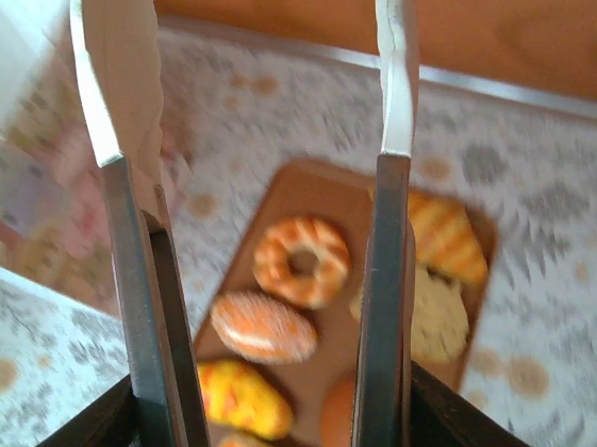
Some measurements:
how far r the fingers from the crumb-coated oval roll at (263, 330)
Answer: Approximately 311 millimeters.
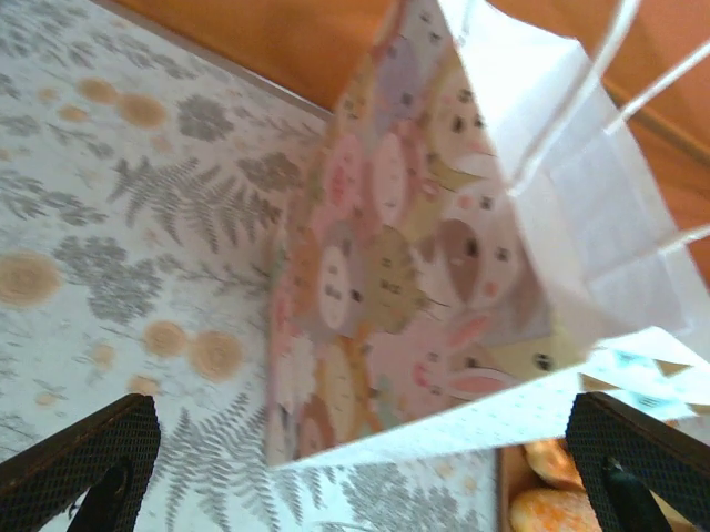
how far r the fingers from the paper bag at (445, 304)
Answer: Approximately 83 millimeters.
